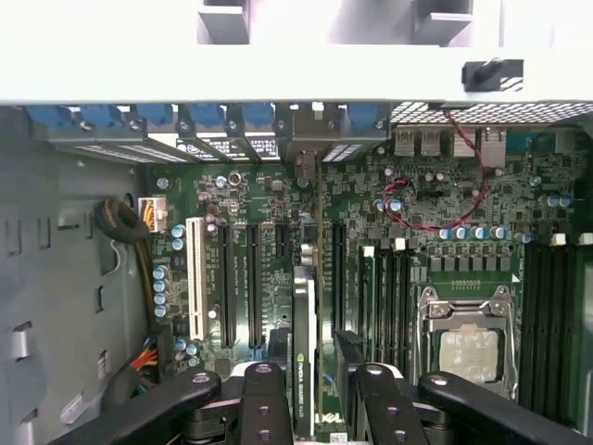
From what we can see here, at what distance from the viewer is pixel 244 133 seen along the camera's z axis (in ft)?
0.505

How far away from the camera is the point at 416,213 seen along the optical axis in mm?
265

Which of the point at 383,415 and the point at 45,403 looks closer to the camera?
the point at 383,415

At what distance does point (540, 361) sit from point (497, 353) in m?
0.037

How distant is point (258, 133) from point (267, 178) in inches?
4.19

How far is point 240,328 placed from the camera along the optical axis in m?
0.269

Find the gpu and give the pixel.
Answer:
(306, 344)

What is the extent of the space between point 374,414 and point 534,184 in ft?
0.828

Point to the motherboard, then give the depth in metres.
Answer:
[445, 268], 0.262 metres

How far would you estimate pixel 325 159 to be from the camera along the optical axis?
0.778 feet

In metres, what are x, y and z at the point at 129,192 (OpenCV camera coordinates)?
(-0.113, -0.023, 0.246)

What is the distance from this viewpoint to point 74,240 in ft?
0.604

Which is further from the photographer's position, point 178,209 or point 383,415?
point 178,209

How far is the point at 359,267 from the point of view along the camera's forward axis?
0.266 metres

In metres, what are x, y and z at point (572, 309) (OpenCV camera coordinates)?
(0.209, 0.062, 0.272)

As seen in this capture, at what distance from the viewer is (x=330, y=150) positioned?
189 millimetres

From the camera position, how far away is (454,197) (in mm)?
265

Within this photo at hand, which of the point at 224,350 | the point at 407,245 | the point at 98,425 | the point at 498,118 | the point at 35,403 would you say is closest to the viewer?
the point at 98,425

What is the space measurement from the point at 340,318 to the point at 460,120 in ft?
0.509
